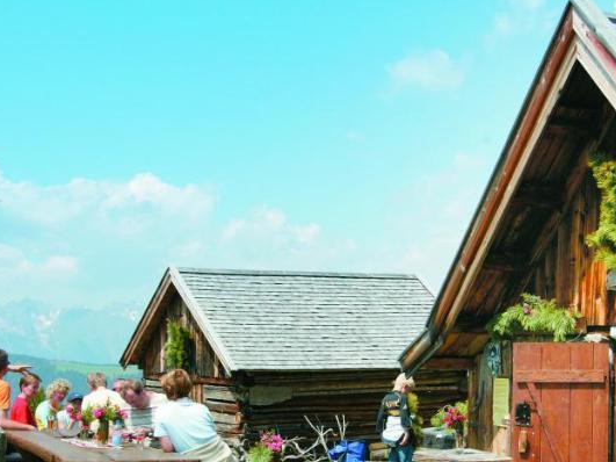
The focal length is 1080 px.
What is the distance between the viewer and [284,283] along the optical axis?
1024 inches

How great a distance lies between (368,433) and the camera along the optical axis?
872 inches

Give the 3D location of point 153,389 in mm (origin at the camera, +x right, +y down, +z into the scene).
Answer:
(-3685, 3811, 25905)

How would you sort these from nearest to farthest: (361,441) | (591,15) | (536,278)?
(591,15) → (536,278) → (361,441)

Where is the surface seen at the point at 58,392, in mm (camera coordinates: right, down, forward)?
(-3132, 2050, 13693)

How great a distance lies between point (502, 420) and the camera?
41.4 ft

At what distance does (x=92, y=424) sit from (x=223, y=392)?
431 inches

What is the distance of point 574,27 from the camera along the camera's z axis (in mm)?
10355

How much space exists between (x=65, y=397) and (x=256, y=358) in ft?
24.3

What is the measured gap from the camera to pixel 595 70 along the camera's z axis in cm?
1004

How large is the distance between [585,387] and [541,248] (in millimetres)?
2252

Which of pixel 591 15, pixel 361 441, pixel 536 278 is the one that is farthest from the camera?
pixel 361 441

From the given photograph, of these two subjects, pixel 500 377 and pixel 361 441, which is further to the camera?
pixel 361 441

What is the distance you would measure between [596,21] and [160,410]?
17.5 feet

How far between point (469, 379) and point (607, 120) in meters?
4.31

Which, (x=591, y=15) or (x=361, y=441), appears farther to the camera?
(x=361, y=441)

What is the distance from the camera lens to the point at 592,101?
11.1m

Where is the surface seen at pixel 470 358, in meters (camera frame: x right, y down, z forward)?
(2.13, 1.67, 13.93)

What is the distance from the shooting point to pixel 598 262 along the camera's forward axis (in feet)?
35.8

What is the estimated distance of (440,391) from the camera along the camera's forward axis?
74.3 feet

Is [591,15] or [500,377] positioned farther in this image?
[500,377]

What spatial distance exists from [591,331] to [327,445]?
11277mm

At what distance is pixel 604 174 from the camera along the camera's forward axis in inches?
406
